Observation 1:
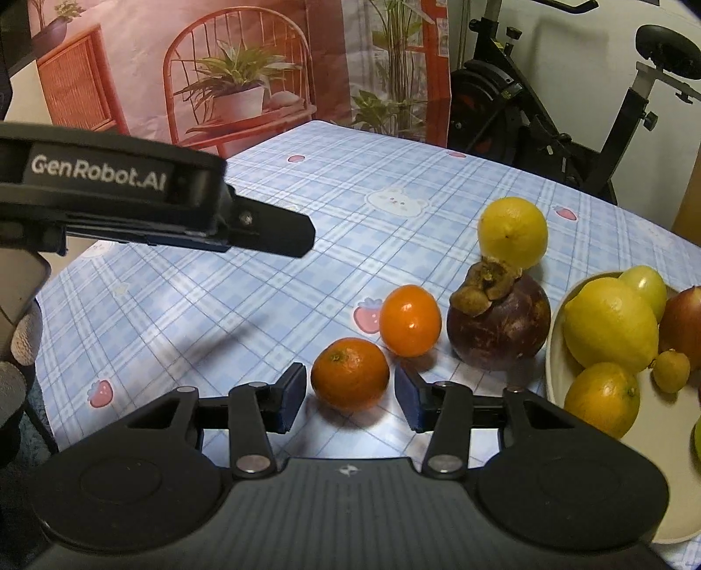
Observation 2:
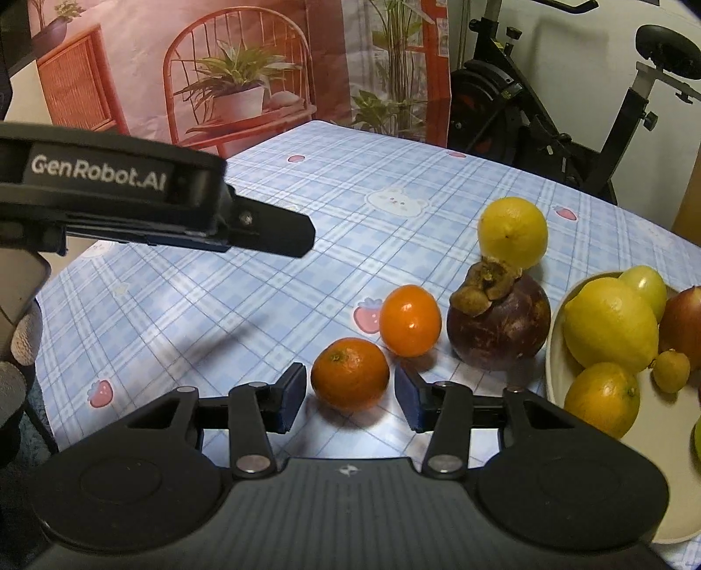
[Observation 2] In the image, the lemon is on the right.
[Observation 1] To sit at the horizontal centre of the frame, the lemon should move left.
